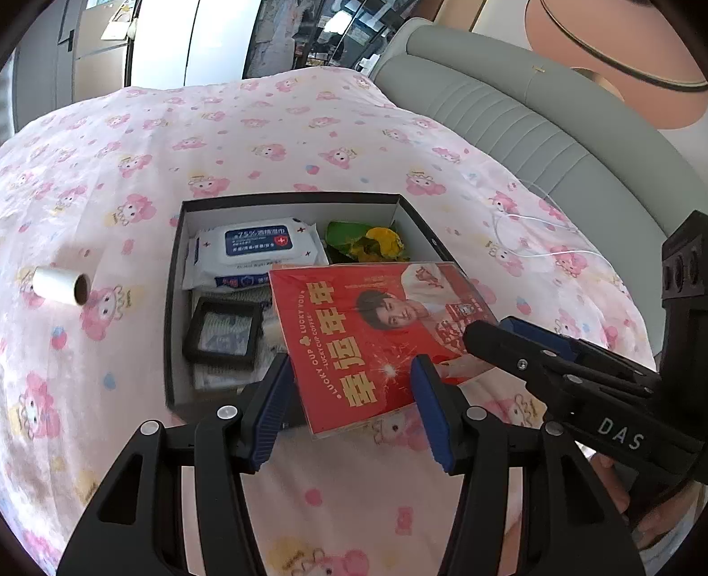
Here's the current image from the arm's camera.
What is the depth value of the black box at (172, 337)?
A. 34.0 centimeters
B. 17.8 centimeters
B
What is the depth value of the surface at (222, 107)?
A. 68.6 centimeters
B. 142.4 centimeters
A
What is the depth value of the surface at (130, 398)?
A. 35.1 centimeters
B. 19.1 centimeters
B
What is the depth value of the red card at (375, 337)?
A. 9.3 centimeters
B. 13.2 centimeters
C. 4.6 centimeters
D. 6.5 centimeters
B
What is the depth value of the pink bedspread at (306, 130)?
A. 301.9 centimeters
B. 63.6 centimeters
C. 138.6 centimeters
B
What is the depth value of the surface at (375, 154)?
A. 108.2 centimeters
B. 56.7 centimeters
B
